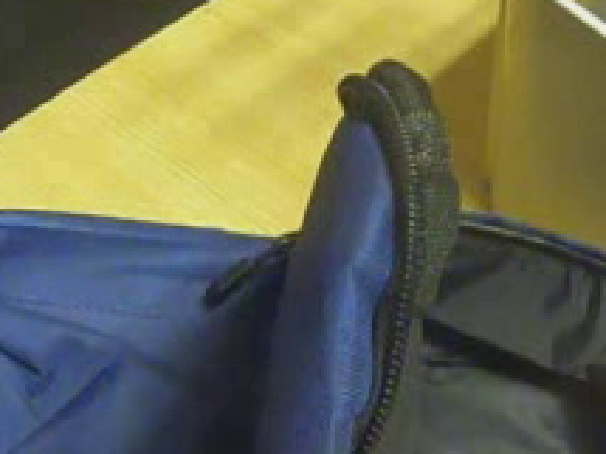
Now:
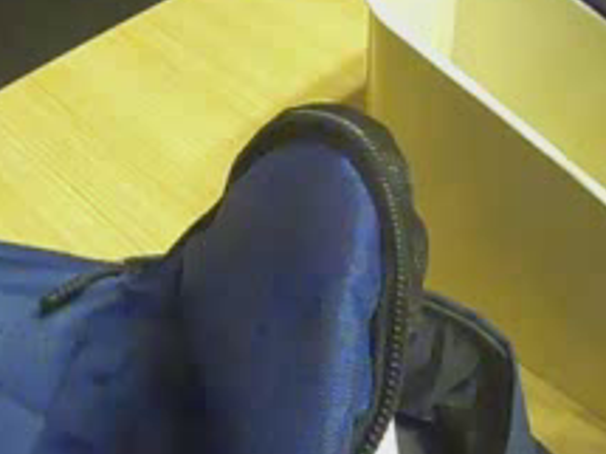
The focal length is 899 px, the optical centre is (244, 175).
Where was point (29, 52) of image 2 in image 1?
[124, 35]
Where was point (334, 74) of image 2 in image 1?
[426, 43]
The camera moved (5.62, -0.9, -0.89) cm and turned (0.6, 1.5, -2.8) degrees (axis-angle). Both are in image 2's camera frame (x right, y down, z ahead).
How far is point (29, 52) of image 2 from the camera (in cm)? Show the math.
Same point in image 1: (124, 35)
Lens distortion: too large to triangulate
Depth ~ 59.9 cm
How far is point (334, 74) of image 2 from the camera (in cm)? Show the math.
Same point in image 1: (426, 43)
Lens distortion: too large to triangulate
Depth ~ 62.6 cm
